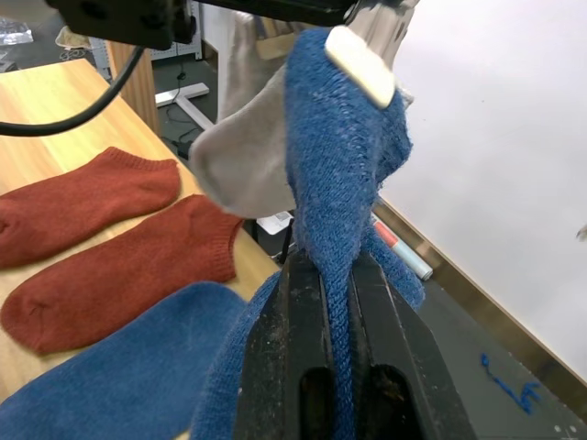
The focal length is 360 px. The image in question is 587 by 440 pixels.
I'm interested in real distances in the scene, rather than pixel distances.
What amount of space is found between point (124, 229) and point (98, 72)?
10.91 inches

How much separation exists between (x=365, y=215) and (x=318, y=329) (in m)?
0.032

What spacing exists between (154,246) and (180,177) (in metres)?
0.092

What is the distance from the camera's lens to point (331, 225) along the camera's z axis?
0.079 meters

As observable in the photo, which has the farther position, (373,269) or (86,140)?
(86,140)

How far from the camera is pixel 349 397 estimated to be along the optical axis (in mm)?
65

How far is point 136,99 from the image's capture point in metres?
0.470

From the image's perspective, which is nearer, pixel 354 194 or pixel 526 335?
pixel 354 194

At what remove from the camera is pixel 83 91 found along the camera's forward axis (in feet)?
1.446

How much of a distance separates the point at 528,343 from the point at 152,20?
46.62 inches

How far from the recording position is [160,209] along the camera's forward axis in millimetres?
347

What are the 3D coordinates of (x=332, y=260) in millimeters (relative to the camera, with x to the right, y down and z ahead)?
(8, 9, 76)

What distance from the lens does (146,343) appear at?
0.258 m

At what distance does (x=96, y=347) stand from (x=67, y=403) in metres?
0.037

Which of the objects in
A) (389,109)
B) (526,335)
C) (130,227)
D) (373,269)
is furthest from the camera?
(526,335)

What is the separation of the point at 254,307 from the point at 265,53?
11.7 cm

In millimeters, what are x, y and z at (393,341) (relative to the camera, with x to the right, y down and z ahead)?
(17, 22, 62)

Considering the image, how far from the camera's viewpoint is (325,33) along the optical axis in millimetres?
100

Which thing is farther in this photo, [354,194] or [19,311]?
[19,311]

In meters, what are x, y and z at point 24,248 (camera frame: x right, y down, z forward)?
(-0.220, 0.026, 0.288)

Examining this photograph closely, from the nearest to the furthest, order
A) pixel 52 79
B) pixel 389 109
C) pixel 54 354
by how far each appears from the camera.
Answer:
1. pixel 389 109
2. pixel 54 354
3. pixel 52 79

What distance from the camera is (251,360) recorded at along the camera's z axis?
6.1 cm

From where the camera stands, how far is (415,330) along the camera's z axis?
6.5 cm
